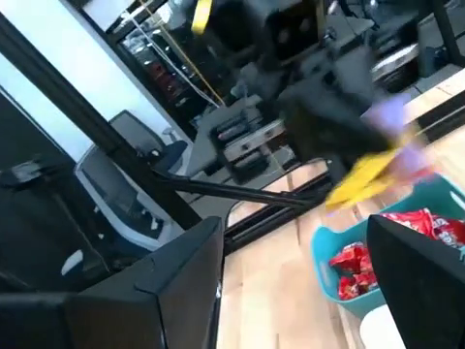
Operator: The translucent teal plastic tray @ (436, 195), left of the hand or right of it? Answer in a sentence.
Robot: For alignment with the translucent teal plastic tray, the direction of travel is right.
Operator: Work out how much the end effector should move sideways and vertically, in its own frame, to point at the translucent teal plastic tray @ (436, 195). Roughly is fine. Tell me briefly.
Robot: Move 22cm to the right and 12cm down.
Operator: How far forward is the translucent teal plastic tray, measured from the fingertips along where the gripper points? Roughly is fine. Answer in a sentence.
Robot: Along where the gripper points, the separation between its tips and the translucent teal plastic tray is 30cm.
